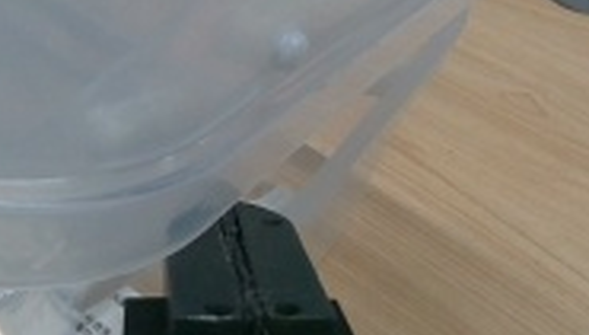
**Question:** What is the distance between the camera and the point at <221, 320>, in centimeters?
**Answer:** 8.1

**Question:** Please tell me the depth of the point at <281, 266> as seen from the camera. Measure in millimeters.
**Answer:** 95

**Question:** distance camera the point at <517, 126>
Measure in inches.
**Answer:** 12.5

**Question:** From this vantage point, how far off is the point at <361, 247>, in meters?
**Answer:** 0.265

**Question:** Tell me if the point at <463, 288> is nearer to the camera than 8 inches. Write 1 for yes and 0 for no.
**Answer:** 0

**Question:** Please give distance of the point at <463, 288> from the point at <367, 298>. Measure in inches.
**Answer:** 1.4

